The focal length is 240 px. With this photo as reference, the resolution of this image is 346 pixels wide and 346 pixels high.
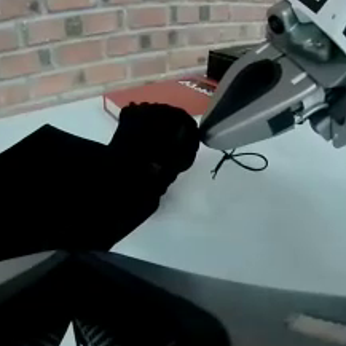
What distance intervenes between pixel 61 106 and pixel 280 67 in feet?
1.431

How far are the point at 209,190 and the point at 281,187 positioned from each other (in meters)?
0.097

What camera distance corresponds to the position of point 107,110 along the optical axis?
455 millimetres

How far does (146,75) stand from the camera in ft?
1.942

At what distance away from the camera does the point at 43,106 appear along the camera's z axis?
46.3 centimetres

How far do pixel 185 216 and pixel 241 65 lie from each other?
0.541 ft

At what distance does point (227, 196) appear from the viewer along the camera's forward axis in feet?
1.016

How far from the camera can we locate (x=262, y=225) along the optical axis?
28.0 centimetres

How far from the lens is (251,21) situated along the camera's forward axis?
2.392 feet

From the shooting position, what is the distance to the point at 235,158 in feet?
1.221

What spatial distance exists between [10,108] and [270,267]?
51.7cm

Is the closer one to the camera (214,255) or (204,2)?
(214,255)

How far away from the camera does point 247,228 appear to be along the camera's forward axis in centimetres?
27.5

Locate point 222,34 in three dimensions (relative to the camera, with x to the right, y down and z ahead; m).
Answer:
(0.170, -0.394, 0.680)

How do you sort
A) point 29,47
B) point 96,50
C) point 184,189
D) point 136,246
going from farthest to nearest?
point 96,50
point 29,47
point 184,189
point 136,246

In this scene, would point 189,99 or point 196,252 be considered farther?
point 189,99

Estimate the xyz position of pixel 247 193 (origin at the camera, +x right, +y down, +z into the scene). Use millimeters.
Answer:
(92, 26, 317)
